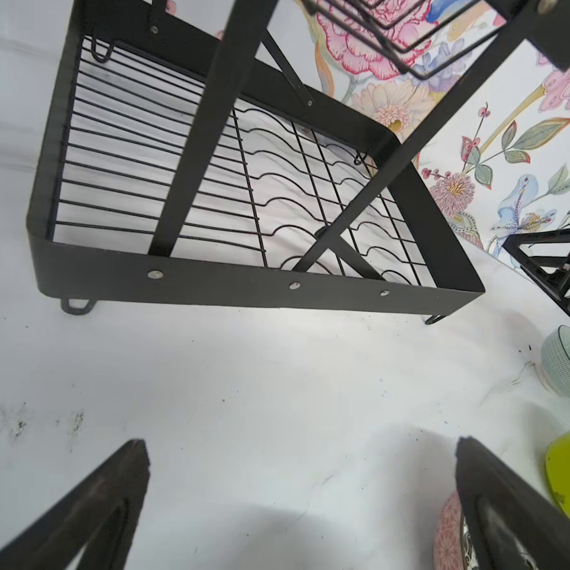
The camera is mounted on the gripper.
Seen in this image, does the dish rack at pixel [223, 232] lie right or left of the gripper?
left
Is advancing the gripper 30cm enough to take its fingertips past the dish rack at pixel [223, 232]? Return a boolean.
true
